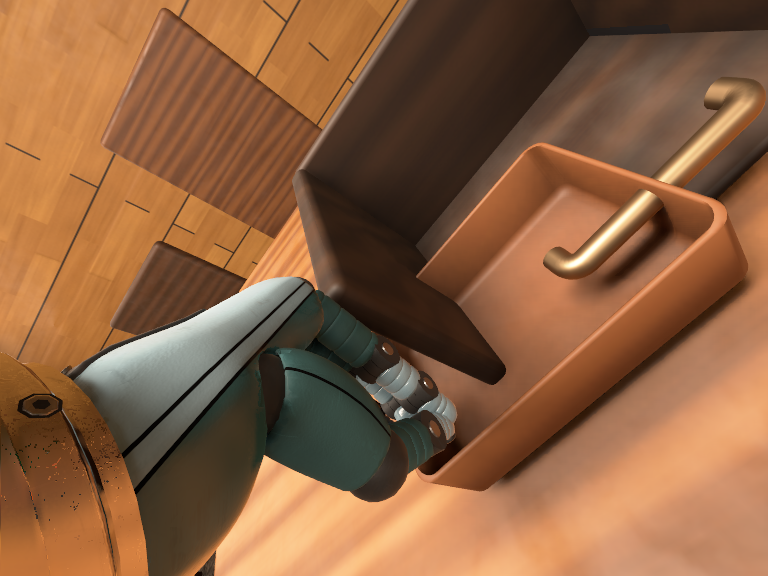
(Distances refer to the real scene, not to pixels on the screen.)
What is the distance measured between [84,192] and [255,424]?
100.74 inches

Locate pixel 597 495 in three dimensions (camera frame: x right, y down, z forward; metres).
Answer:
(0.093, 0.091, 0.154)

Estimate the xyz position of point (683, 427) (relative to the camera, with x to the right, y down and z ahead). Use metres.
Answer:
(0.121, 0.056, 0.143)

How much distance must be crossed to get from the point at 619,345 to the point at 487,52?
22.9 centimetres

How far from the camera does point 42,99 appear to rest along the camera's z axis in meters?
1.705

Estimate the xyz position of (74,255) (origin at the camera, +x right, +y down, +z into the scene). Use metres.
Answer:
(-1.851, -0.194, 2.118)

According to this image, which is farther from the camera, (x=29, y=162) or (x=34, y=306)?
(x=34, y=306)

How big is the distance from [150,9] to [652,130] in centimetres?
224.6

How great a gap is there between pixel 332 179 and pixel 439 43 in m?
0.120

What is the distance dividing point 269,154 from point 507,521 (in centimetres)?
137.2

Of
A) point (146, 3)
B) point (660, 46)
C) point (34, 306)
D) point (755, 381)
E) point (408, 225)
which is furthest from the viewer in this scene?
point (34, 306)

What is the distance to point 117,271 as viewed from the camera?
223.7 cm

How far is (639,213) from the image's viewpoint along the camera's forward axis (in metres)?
0.147

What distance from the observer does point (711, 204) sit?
12.1cm

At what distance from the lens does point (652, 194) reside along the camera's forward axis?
0.474 ft

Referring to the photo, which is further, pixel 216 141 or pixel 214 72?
pixel 216 141

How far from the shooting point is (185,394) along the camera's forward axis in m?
0.060

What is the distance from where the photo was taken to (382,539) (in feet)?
0.750

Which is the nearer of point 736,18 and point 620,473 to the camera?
point 620,473

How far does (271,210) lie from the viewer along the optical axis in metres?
1.421

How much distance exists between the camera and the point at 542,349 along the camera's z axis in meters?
0.188

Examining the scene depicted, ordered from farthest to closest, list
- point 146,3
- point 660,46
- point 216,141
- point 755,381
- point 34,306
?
1. point 34,306
2. point 146,3
3. point 216,141
4. point 660,46
5. point 755,381

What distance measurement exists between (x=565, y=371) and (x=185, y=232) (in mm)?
2497
